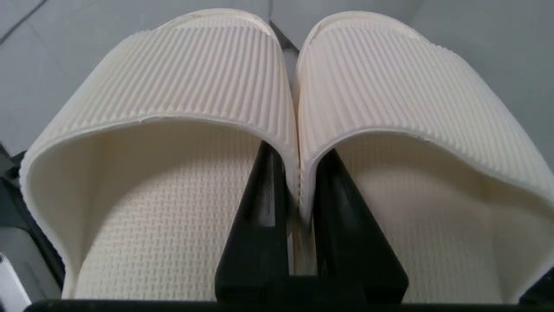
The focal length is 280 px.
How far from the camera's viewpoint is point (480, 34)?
331 mm

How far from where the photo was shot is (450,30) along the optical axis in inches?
13.43

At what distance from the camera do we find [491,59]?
0.324 m

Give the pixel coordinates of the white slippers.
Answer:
[208,104]

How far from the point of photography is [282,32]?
0.486 m
